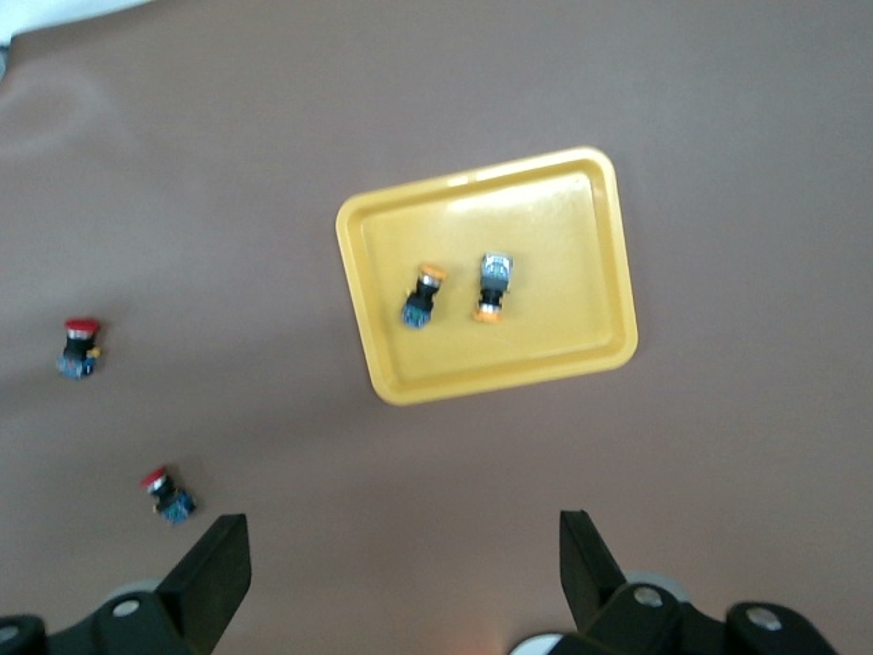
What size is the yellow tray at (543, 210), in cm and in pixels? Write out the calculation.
Actual size ≈ 33.2 cm
Edges: (354, 306), (625, 252)
Apparent size = √((625 − 354)² + (306 − 252)²) = 276 px
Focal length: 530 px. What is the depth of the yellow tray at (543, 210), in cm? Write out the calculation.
Distance = focal length × actual size / apparent size = 530 × 33.2 / 276 = 63.8 cm
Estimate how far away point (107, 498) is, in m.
0.78
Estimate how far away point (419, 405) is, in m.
0.70
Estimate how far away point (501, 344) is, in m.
0.68
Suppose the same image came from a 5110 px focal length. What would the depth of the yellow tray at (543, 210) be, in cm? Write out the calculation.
Distance = focal length × actual size / apparent size = 5110 × 33.2 / 276 = 614.7 cm
